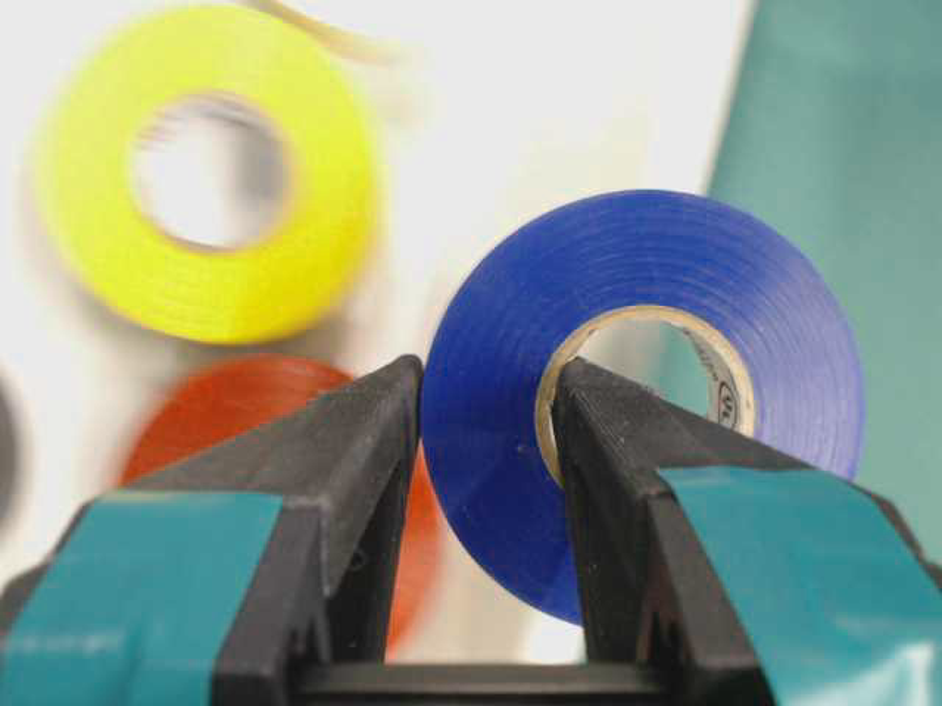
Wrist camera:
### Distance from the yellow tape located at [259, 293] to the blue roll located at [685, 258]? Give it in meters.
About 0.108 meters, straight-line.

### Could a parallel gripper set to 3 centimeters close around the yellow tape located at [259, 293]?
no

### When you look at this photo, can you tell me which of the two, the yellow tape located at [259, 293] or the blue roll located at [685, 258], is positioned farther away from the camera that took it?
The more distant is the yellow tape.

